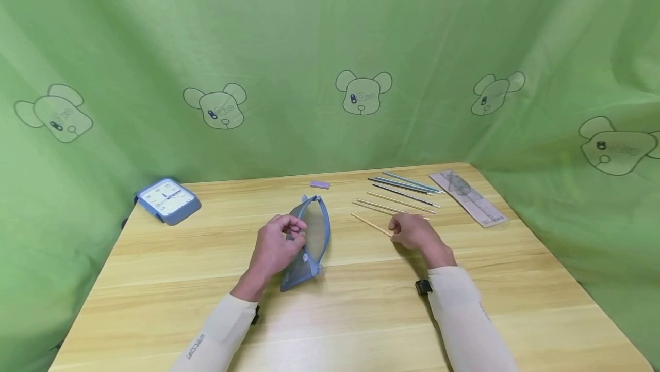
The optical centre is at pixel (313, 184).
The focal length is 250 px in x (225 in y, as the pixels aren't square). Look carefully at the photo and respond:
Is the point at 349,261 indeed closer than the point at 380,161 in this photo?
Yes

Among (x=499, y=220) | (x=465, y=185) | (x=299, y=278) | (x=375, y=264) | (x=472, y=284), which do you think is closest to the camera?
(x=472, y=284)

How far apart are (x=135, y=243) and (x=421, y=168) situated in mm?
816

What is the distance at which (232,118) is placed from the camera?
56.9cm

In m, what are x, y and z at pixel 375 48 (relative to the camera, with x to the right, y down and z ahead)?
(0.120, -0.294, 0.485)

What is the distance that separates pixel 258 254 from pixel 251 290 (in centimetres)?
6.1

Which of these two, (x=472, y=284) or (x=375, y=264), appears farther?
(x=375, y=264)

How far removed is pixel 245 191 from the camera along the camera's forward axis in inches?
28.60

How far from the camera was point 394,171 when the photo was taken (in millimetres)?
774

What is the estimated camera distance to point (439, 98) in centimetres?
59.6

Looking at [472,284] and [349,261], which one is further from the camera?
[349,261]

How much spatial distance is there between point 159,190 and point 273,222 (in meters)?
0.423

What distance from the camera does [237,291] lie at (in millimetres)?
391

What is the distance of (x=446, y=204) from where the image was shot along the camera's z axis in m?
0.670

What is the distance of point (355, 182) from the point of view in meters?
0.736

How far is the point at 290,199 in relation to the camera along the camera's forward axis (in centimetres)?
70.4

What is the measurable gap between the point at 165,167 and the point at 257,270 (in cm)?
46.5

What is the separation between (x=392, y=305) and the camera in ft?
1.598

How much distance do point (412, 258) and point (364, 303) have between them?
0.525 feet

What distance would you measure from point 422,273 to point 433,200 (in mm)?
238

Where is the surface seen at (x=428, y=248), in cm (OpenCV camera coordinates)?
(20.7, 12.9, 45.4)

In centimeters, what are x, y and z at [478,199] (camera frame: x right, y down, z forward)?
(44.9, 4.5, 68.3)

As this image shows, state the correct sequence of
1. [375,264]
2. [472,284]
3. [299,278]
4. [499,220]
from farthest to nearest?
[499,220], [375,264], [299,278], [472,284]
